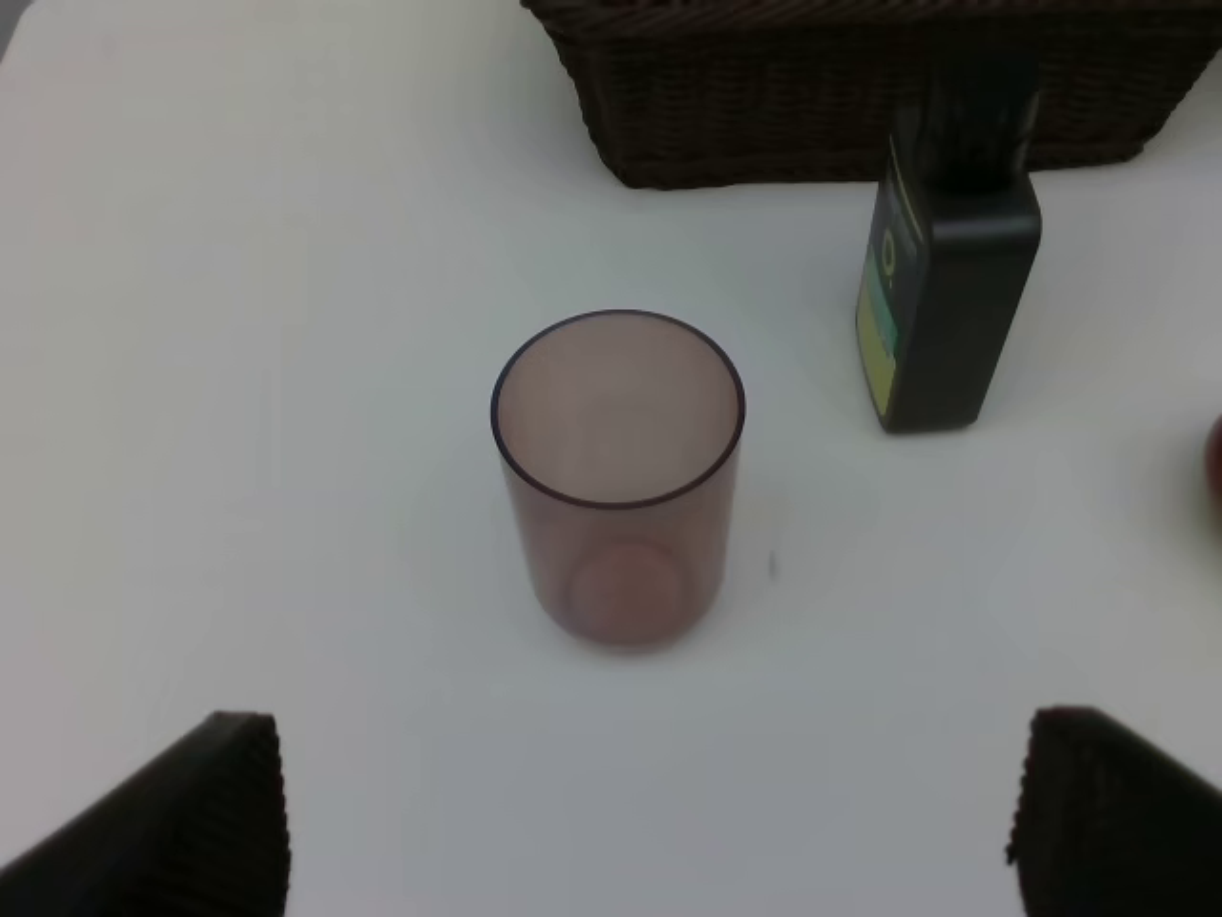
Sweeping your eyes across the image from right to left, which do you reach first, the mauve cup or the dark bottle near [957, 211]?
The dark bottle
Which would survive longer if the image were gradually cropped from the right: the dark bottle near [957, 211] or the mauve cup?
The mauve cup
If the image is read out row by row starting from the top, is the mauve cup reached before the dark bottle near [957, 211]?
No
